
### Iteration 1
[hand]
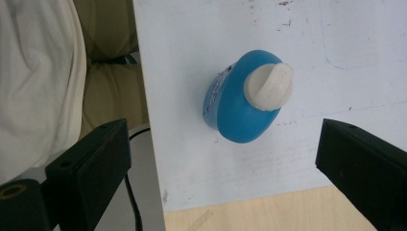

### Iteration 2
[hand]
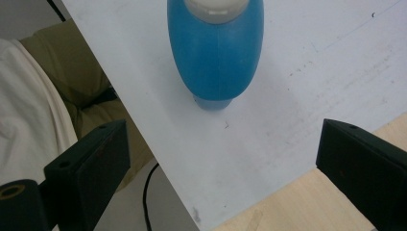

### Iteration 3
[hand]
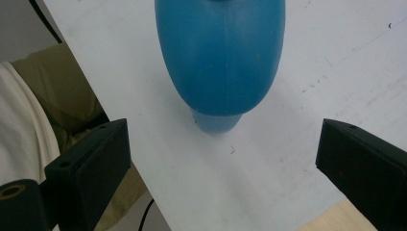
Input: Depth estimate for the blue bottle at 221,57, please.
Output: Roughly 7.5 centimeters.
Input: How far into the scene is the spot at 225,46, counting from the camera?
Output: Roughly 7.3 centimeters.
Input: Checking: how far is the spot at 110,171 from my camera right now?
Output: Roughly 7.9 centimeters.
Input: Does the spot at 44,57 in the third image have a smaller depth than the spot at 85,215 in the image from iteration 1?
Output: No.
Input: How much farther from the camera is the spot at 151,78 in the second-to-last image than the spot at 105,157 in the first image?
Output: 20.1 centimeters.
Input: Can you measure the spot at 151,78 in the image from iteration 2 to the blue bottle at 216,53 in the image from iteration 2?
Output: Roughly 18.7 centimeters.
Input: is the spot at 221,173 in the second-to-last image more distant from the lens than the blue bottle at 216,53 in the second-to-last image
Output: Yes.
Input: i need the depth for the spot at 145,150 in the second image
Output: Roughly 42.0 centimeters.
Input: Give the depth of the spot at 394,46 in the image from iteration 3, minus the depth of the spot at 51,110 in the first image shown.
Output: -11.6 centimeters.
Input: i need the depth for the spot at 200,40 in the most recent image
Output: Roughly 7.3 centimeters.
